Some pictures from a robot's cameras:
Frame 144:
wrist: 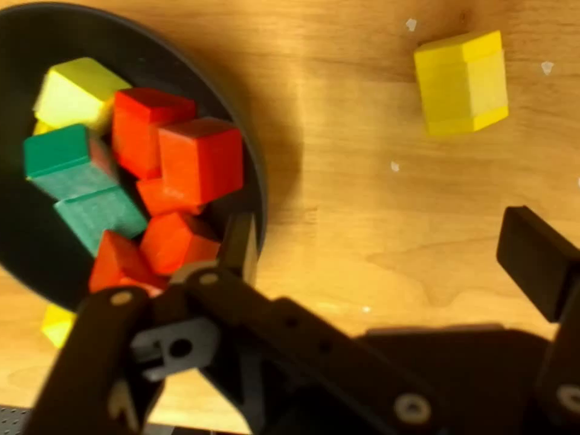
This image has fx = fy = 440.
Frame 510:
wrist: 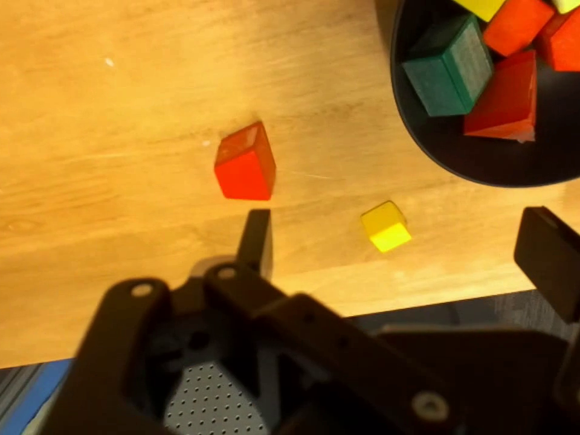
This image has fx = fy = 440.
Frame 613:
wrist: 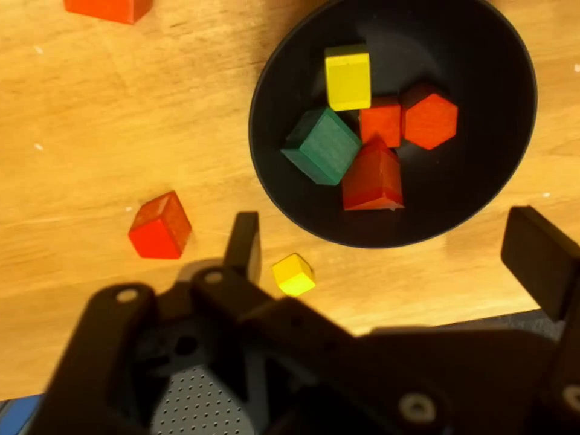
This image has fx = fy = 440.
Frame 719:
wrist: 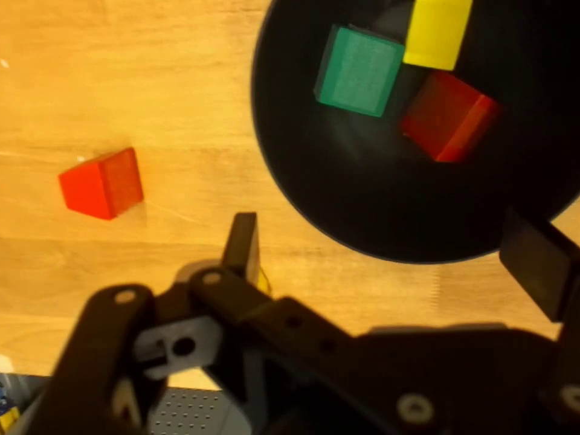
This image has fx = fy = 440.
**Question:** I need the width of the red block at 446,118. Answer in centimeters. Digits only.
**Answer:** 4.4

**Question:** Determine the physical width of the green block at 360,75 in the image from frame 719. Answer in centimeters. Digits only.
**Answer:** 4.1

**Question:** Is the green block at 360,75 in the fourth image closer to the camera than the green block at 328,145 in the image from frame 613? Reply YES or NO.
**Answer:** YES

